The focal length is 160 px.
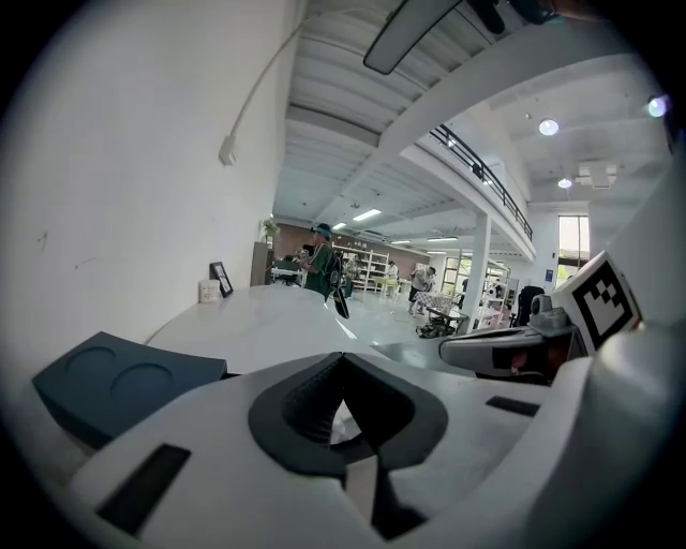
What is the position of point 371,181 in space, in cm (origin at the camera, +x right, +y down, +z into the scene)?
(56.8, -176.6, 279.5)

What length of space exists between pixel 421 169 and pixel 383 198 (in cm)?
170.8

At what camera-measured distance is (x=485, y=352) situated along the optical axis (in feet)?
0.331

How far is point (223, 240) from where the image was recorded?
65.7cm

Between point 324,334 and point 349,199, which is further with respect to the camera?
point 349,199

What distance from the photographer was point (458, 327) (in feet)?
8.886

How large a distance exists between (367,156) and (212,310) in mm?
2617

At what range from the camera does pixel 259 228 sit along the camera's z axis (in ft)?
5.066

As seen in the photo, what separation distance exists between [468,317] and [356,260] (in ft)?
10.444

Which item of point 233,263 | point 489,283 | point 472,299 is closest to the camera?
point 233,263

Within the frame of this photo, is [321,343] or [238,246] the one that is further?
[238,246]

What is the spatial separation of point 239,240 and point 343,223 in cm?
383.7

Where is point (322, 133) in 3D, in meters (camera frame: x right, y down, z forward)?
(-0.233, -1.716, 1.589)

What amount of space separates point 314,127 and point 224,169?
156.0cm

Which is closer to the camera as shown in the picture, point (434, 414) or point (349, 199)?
point (434, 414)

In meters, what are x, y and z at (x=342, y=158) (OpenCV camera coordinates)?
(0.017, -1.831, 2.217)

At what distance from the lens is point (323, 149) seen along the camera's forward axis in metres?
2.055

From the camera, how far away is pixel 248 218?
40.34 inches

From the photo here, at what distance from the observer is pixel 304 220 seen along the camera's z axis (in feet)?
15.505

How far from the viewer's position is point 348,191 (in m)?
3.121

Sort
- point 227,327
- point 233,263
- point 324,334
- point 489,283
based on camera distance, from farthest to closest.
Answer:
point 489,283 → point 233,263 → point 324,334 → point 227,327

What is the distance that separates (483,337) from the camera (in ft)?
0.398

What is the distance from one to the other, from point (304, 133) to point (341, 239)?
3.065 metres
